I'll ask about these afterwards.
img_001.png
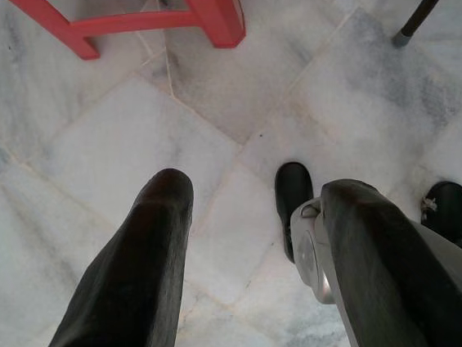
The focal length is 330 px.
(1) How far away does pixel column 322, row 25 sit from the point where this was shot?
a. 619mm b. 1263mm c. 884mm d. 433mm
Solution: a.
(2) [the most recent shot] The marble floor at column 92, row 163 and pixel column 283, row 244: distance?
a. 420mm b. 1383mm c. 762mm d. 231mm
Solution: a.
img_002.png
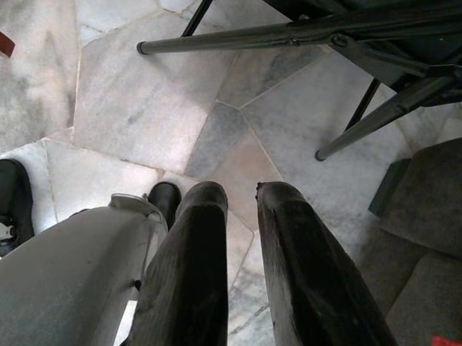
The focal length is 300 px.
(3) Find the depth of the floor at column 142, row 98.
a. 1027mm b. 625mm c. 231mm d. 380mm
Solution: b.
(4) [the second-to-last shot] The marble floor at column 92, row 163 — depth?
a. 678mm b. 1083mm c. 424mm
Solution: a.
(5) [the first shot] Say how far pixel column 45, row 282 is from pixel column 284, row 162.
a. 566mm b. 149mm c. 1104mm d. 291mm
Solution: a.
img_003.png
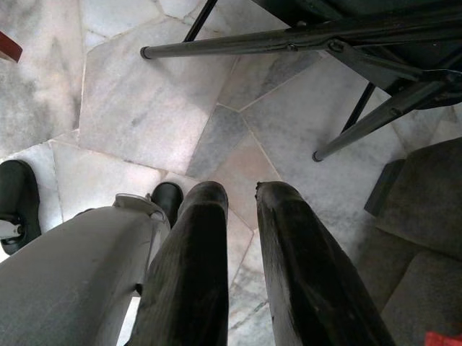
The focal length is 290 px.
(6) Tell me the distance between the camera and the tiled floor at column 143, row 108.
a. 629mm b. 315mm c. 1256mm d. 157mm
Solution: a.
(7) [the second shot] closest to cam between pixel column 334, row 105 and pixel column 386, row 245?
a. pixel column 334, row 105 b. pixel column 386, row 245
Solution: b.
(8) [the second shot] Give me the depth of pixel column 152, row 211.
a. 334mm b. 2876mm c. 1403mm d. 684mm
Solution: a.
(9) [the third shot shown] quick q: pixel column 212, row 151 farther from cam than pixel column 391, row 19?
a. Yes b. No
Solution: a.
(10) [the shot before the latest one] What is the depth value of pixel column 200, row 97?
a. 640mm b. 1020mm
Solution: a.
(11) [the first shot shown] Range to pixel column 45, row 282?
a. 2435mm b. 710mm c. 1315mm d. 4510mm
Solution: b.
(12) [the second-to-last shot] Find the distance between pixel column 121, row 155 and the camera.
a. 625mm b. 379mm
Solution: a.
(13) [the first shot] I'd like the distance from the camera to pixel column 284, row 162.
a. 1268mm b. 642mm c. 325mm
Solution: b.
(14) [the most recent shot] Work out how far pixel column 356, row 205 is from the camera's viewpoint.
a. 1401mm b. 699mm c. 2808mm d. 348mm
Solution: b.
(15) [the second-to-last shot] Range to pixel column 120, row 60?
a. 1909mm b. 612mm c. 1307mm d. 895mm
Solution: b.
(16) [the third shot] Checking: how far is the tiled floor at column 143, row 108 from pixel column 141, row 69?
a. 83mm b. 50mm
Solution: a.
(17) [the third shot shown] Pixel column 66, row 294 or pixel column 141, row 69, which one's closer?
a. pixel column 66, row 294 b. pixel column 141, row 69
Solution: a.
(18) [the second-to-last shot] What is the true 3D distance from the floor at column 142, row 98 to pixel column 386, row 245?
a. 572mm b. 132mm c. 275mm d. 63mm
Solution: a.
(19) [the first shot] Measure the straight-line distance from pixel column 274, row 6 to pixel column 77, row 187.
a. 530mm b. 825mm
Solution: a.
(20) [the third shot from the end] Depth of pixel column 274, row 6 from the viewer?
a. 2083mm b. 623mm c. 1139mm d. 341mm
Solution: b.
